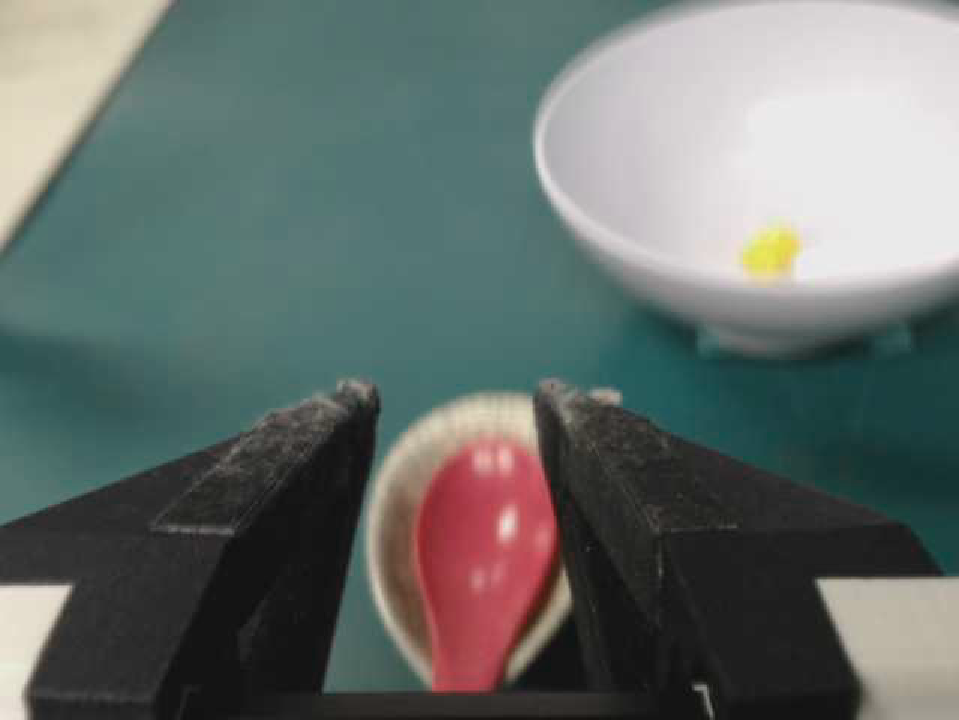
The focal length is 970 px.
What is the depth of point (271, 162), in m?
0.455
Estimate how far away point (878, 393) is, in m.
0.298
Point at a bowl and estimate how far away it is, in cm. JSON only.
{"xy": [714, 123], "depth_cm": 36.0}
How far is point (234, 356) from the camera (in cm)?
35.7
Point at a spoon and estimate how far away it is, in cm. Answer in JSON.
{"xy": [484, 546], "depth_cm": 25.6}
